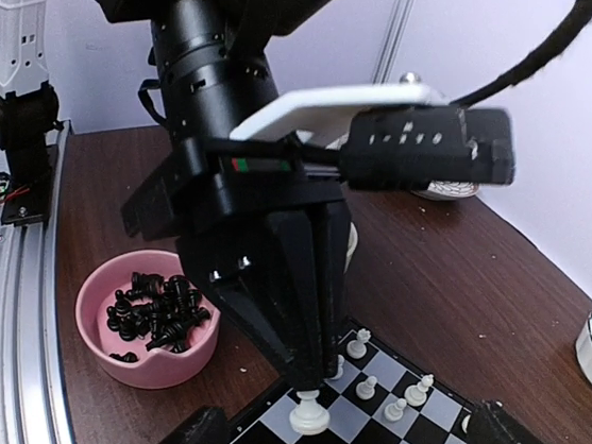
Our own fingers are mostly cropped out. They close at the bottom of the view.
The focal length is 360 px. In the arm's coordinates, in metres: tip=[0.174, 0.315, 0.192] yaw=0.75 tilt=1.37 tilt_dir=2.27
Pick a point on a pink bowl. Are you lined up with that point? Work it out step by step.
Pink bowl: pixel (157, 366)
Where the gripper would land if lowered vertically: below the image
Offset right in the image ≈ -0.104 m
Offset up in the image ≈ 0.083 m
Image right, in the arm's axes = (cos(yaw), sin(yaw)) = (cos(0.75), sin(0.75)) = (0.732, 0.682)
Image up, in the arm's axes = (-sin(yaw), cos(yaw)) = (-0.682, 0.732)
Move = offset right * image right + offset up * image up = -0.104 * (0.732, 0.682) + 0.083 * (-0.682, 0.732) = (-0.133, -0.010) m
Goal = tip + move = (0.174, 0.315) + (-0.133, -0.010) = (0.041, 0.305) m
Distance to move = sqrt((-0.133)^2 + (-0.010)^2) = 0.133 m
Lined up (within 0.02 m)? 0.133 >= 0.02, so no
